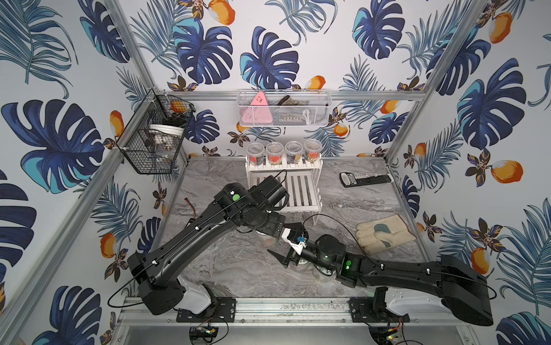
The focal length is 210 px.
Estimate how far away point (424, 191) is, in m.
0.988
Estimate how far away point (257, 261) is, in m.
0.878
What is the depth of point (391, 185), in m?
1.135
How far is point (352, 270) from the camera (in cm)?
58.2
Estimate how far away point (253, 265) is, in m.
0.869
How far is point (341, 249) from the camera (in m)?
0.556
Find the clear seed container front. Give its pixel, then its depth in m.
(274, 150), 0.794 m
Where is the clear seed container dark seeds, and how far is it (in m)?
(294, 149), 0.809 m
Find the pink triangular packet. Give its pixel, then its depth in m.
(254, 114), 0.893 m
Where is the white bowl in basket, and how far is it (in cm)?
(171, 130), 81.4 cm
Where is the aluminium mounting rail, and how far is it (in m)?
(250, 310), 0.774 m
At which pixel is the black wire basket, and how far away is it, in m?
(149, 144), 0.945 m
